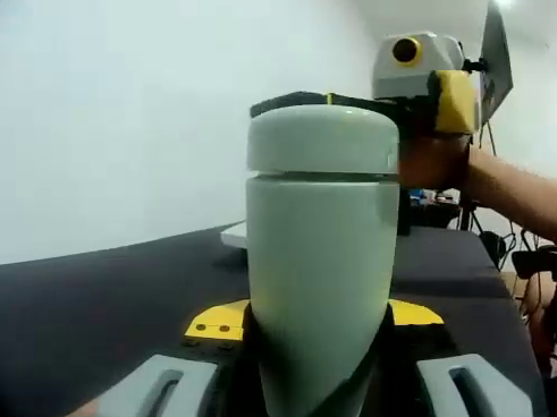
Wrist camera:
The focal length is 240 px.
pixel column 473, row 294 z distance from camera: 21.8 centimetres
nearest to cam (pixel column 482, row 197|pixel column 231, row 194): Pixel column 482, row 197
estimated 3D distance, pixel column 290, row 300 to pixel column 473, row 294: 29.0 centimetres
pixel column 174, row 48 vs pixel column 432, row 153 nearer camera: Pixel column 432, row 153
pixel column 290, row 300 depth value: 8.2 centimetres
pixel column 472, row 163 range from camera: 18.8 centimetres
